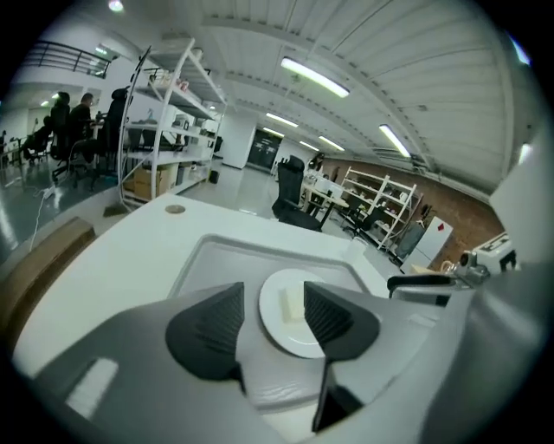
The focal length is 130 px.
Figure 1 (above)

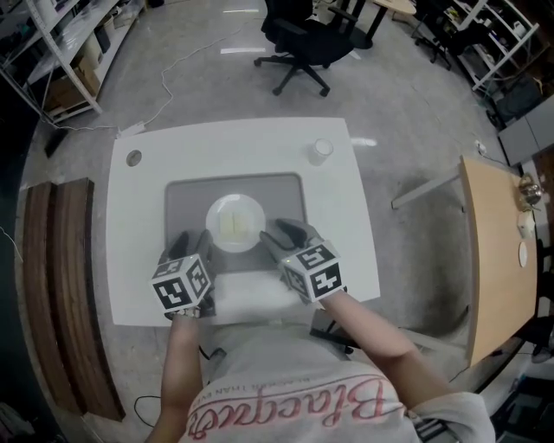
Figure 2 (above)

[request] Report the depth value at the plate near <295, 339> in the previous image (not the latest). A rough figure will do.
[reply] The photo places the plate near <295, 339> in the previous image (not the latest) at a depth of 0.1 m.
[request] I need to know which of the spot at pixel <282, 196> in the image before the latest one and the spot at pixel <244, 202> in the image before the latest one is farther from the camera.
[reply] Depth comparison of the spot at pixel <282, 196> in the image before the latest one and the spot at pixel <244, 202> in the image before the latest one: the farther is the spot at pixel <244, 202> in the image before the latest one.
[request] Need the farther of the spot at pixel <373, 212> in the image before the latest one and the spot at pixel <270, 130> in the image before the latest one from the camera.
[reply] For the spot at pixel <373, 212> in the image before the latest one versus the spot at pixel <270, 130> in the image before the latest one, the deeper object is the spot at pixel <270, 130> in the image before the latest one.
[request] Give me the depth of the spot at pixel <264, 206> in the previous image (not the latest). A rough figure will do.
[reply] The camera sees the spot at pixel <264, 206> in the previous image (not the latest) at a depth of 2.1 m.
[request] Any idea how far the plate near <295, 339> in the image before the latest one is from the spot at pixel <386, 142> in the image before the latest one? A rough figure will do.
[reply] The 3D distance between the plate near <295, 339> in the image before the latest one and the spot at pixel <386, 142> in the image before the latest one comes to 3.5 m.
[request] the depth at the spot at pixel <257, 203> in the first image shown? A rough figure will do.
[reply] The estimated depth of the spot at pixel <257, 203> in the first image shown from the camera is 2.2 m.
